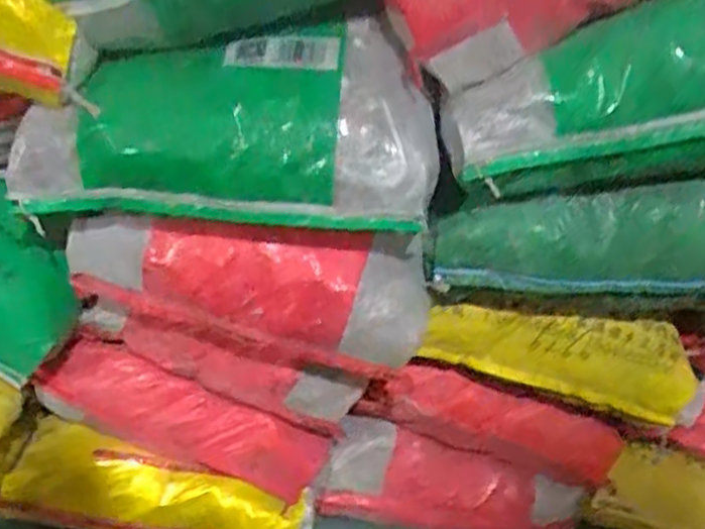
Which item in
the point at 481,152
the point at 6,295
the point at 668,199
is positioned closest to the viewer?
the point at 481,152

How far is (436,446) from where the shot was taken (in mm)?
927

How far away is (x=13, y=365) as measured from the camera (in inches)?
30.86

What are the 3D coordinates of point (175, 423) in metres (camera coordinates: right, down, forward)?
(-0.205, 0.185, 0.867)

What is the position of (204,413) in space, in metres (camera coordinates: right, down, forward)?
(-0.171, 0.172, 0.861)

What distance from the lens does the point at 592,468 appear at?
3.055 feet

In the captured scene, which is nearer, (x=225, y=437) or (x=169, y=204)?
(x=169, y=204)

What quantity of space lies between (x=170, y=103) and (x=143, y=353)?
28.4cm

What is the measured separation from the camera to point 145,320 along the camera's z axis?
2.619 ft

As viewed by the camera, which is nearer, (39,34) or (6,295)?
(39,34)

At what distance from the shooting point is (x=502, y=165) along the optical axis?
0.60m

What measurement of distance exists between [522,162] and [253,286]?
26.8 cm

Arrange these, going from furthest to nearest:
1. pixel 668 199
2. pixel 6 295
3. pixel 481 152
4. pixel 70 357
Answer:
pixel 70 357 > pixel 6 295 > pixel 668 199 > pixel 481 152

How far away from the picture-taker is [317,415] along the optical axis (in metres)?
0.85

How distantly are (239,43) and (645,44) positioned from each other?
1.066 feet

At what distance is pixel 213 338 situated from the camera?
31.56 inches

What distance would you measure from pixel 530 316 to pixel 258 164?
1.136ft

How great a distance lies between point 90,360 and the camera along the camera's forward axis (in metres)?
0.84

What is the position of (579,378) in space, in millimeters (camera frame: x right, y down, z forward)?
(251, 125, 824)

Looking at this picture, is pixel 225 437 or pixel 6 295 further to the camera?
pixel 225 437

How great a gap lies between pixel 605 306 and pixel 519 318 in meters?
0.09

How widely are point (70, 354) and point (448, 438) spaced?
453 millimetres

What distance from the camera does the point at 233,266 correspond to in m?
0.68
